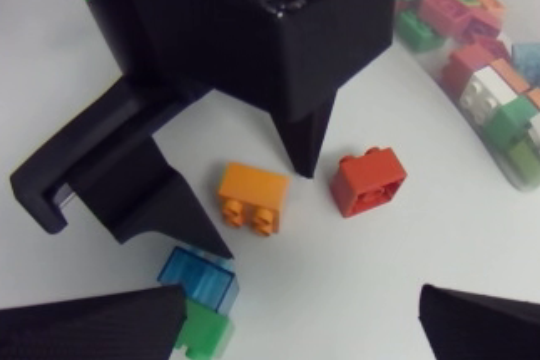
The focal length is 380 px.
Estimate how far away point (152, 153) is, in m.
0.12
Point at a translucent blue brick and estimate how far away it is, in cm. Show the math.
Pixel: (191, 272)
Opposite edges: (191, 299), (210, 261)
Apparent span = √((210 − 191)² + (299 − 261)²) = 42 px
True span ≈ 1.9 cm
Depth = focal length × true span ÷ apparent span = 380 × 1.9 ÷ 42 = 17.2 cm
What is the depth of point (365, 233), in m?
0.21
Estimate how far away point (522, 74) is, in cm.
19.0
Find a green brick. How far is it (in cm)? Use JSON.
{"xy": [206, 334], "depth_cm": 14.9}
